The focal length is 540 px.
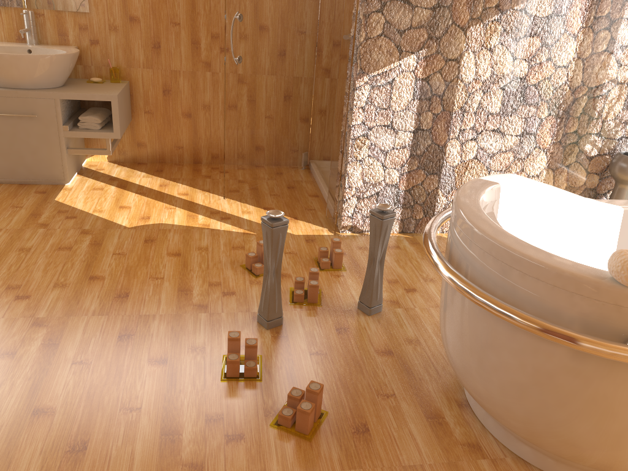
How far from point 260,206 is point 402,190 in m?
0.89

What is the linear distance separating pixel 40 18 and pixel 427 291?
9.59 feet

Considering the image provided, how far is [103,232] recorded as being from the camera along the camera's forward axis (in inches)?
112

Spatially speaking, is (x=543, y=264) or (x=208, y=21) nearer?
(x=543, y=264)

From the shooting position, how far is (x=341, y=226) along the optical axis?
300 cm

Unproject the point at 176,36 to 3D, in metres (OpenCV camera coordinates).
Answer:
(-0.91, -1.32, 3.61)

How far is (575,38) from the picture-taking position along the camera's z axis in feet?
9.05

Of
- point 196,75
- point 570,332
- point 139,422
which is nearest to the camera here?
point 570,332

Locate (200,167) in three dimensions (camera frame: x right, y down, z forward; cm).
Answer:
(-82, -49, 392)

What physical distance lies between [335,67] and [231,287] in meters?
2.09

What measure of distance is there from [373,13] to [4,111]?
219cm

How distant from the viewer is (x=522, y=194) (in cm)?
189

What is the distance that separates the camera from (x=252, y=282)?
2477mm

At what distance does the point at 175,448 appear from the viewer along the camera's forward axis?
1576 mm

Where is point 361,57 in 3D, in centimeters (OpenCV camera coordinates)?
(23, -86, 263)

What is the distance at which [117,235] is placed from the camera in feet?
9.23

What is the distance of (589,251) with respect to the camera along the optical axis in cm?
204

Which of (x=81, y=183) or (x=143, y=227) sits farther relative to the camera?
(x=81, y=183)

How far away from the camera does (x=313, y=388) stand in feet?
5.49

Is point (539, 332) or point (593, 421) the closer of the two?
point (539, 332)

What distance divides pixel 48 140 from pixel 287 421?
97.9 inches

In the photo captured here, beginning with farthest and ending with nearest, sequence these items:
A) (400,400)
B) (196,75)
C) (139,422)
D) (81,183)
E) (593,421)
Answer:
(196,75)
(81,183)
(400,400)
(139,422)
(593,421)

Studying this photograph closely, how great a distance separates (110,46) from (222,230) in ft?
5.24
